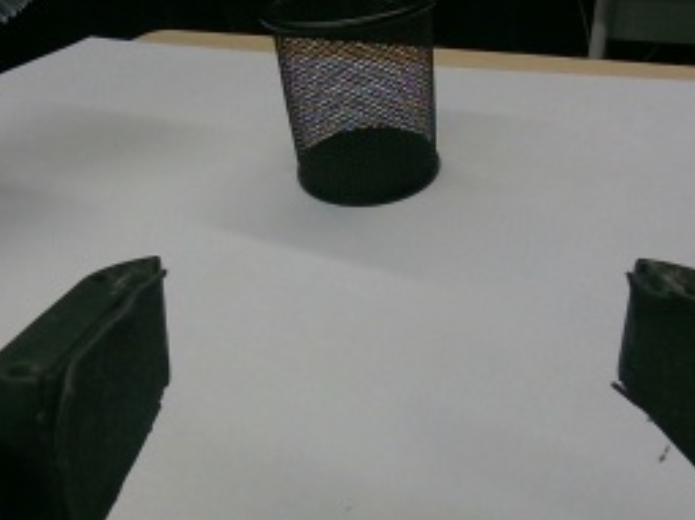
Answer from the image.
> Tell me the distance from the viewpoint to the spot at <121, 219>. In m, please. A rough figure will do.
0.34 m.
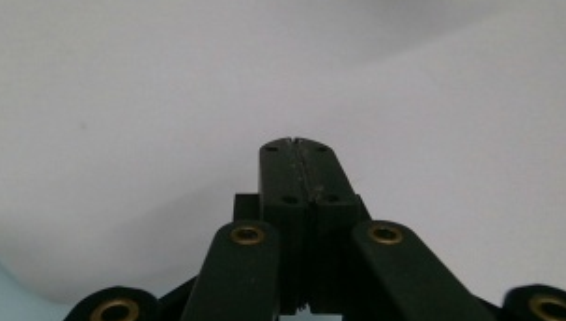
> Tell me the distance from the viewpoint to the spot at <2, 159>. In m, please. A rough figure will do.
0.14 m.
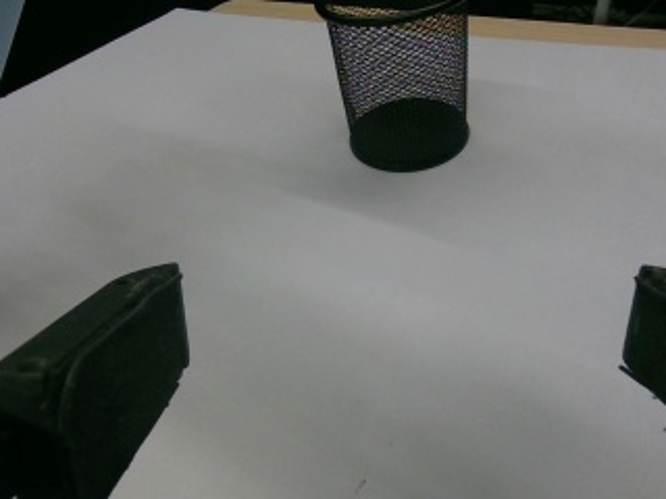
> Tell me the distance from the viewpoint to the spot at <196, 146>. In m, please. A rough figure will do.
0.36 m.
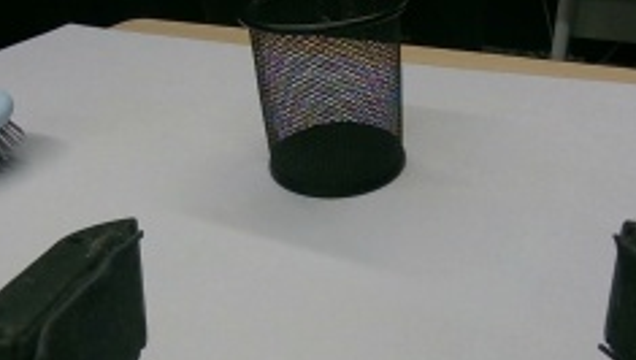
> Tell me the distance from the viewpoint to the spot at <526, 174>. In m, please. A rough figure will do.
0.34 m.
